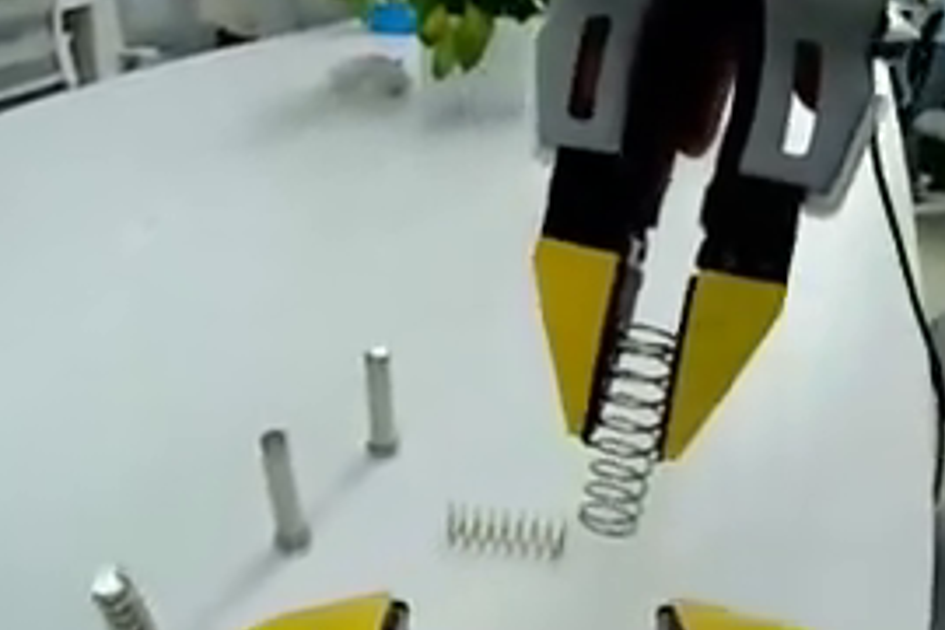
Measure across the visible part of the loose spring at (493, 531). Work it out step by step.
Actual size ~ 5.2 cm
Endpoints: (447, 525), (565, 542)
Size in pixels = sqrt((565 - 447)**2 + (542 - 525)**2) = 119 px
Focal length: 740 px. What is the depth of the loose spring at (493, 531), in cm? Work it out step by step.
Depth = focal length * actual size / size in pixels = 740 * 5.2 / 119 = 32.3 cm
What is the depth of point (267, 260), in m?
0.523
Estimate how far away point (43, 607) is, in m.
0.231
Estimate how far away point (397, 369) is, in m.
0.415
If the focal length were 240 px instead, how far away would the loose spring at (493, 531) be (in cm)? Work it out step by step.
Depth = focal length * actual size / size in pixels = 240 * 5.2 / 119 = 10.5 cm
